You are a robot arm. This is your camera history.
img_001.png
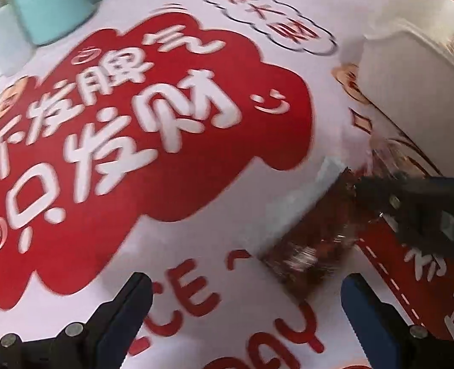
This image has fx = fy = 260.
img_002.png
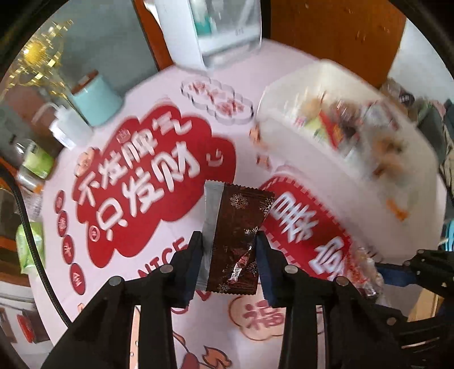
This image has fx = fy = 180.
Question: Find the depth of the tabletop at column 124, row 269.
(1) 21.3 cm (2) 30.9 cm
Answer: 1

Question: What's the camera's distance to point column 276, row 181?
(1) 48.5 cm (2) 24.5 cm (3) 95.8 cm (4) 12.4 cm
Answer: 2

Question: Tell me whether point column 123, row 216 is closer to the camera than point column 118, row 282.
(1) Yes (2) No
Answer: 2

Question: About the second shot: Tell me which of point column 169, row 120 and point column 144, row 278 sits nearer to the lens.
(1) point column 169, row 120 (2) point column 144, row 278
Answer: 2

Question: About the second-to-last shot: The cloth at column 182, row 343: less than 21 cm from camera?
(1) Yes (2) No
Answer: 1

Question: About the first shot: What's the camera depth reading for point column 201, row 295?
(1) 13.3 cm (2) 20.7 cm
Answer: 1

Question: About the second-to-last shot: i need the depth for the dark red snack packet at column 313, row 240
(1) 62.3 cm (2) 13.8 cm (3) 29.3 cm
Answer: 2

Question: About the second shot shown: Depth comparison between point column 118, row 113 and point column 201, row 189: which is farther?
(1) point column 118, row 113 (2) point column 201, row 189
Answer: 1

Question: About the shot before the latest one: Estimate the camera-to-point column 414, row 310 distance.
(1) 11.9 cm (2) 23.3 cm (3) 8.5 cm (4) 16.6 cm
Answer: 1

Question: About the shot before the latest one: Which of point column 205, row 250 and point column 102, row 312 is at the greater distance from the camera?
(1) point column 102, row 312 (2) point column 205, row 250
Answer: 2

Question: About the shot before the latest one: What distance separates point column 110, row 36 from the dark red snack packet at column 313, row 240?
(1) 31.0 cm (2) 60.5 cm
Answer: 1

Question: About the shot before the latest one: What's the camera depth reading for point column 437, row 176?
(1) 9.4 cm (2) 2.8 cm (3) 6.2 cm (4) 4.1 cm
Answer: 1

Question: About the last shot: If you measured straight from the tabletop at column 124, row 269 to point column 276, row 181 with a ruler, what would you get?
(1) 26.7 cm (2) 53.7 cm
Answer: 1

